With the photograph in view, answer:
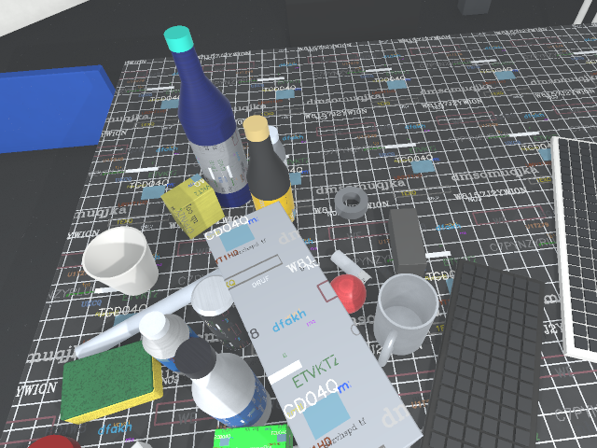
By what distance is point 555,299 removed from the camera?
0.560 m

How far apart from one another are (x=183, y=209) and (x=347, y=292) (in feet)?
0.935

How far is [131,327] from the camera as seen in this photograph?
58.4 cm

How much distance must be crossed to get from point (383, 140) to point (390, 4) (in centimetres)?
146.5

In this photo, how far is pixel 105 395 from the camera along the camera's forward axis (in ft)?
1.701

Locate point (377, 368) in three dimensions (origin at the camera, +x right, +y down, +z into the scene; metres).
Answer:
(0.049, 0.089, 0.242)

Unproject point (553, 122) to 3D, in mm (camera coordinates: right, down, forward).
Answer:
(523, -208, 767)

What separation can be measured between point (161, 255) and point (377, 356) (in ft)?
1.252

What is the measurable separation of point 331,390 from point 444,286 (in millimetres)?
408

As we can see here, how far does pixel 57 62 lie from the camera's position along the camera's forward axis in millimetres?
2163

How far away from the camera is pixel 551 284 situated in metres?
0.574

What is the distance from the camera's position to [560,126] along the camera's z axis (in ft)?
2.492

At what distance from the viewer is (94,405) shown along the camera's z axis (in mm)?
513

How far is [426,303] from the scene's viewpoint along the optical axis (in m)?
0.517

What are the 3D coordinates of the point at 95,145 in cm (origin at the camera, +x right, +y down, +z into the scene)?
(-85.2, -33.4, 177.2)

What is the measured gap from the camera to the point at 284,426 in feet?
1.473

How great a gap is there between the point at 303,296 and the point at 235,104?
69.9cm
